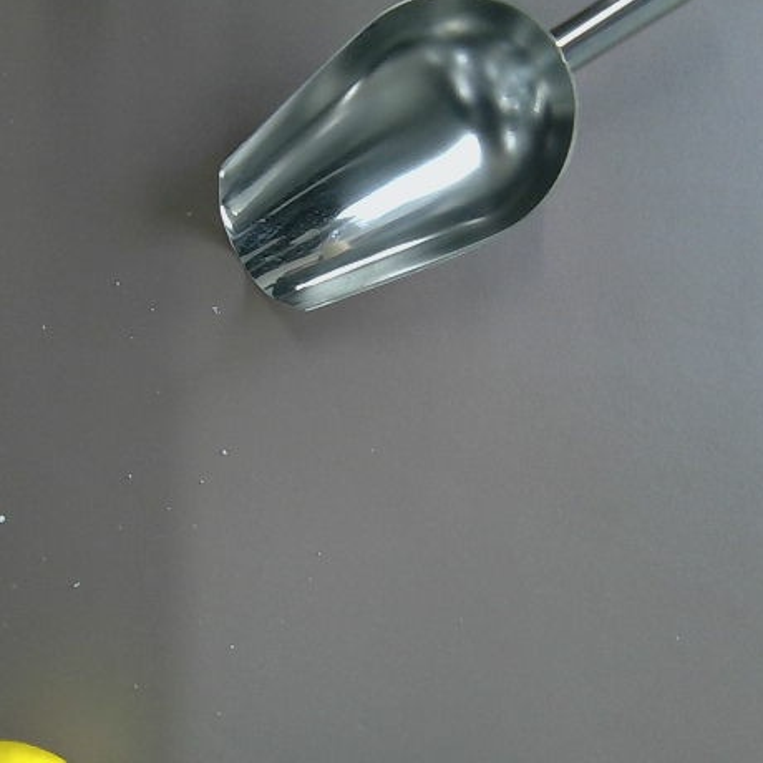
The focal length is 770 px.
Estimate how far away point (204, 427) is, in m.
0.336
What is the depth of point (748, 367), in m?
0.337
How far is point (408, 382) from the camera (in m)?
0.336
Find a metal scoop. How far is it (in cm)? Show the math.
Position in the image: (428, 136)
Edges: (389, 9), (551, 185)
Apparent size = sqrt((551 - 389)**2 + (185 - 9)**2) = 239 px
True size ~ 9.4 cm
Distance = focal length * true size / apparent size = 770 * 9.4 / 239 = 30.3 cm
